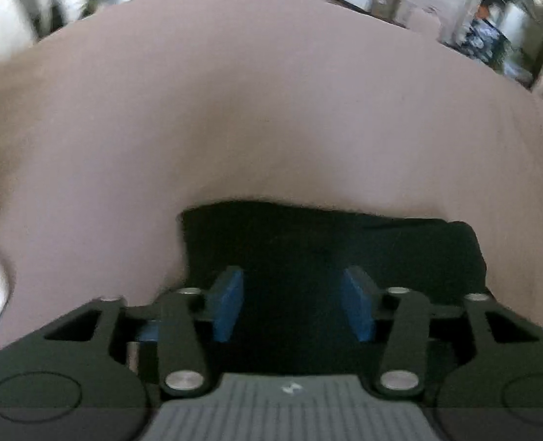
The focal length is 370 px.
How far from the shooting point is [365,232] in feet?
0.848

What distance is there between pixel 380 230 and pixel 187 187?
142 millimetres

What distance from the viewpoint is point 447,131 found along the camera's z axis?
38.2 cm

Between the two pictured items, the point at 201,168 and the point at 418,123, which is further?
the point at 418,123

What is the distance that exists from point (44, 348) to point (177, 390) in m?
0.036

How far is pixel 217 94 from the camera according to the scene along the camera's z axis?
1.072ft

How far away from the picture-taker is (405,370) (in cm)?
6.5

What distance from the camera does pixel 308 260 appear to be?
0.773 ft

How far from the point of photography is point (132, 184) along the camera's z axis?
24.2 cm

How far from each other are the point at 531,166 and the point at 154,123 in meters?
0.454

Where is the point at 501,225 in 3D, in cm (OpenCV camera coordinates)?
(21.9, 0.6, 30.2)

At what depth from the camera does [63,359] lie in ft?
0.225

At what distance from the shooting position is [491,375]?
0.060 m

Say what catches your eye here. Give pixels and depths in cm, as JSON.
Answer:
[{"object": "mauve-brown bed sheet", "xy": [285, 107], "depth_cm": 33.6}]

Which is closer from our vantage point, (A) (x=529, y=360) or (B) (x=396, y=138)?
(A) (x=529, y=360)

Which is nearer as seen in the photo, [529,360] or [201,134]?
[529,360]

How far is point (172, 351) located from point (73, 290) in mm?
143

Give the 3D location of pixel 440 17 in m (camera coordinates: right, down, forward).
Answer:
(1.253, -1.519, 2.217)
